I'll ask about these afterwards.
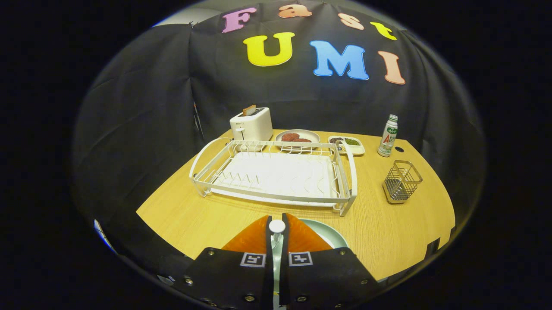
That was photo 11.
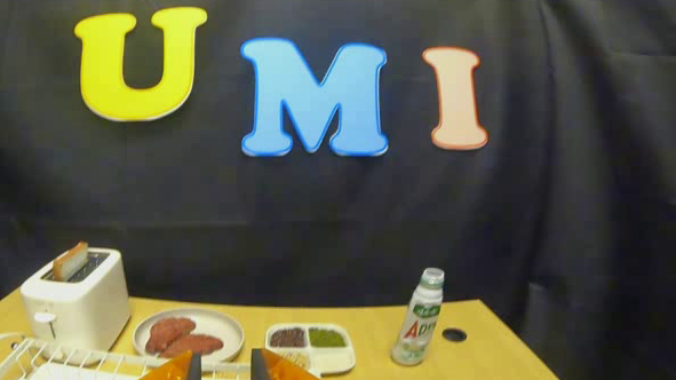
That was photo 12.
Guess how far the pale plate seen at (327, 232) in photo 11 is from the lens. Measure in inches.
Estimated at 8.9 in.

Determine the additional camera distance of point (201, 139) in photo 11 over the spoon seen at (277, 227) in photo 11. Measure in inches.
Roughly 32.6 in farther from the camera.

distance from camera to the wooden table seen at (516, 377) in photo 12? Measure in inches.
I'd say 20.9 in.

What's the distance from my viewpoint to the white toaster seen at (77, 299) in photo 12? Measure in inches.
It's roughly 15.9 in from the lens.

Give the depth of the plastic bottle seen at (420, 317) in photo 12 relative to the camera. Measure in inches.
About 21.9 in from the camera.

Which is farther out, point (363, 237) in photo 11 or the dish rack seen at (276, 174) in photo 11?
The farther one is the dish rack seen at (276, 174) in photo 11.

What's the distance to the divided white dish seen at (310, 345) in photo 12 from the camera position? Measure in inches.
I'd estimate 23.6 in.

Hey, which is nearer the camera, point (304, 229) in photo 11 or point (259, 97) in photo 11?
Going with point (304, 229) in photo 11.

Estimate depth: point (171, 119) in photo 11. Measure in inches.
The camera is 25.6 in from point (171, 119) in photo 11.

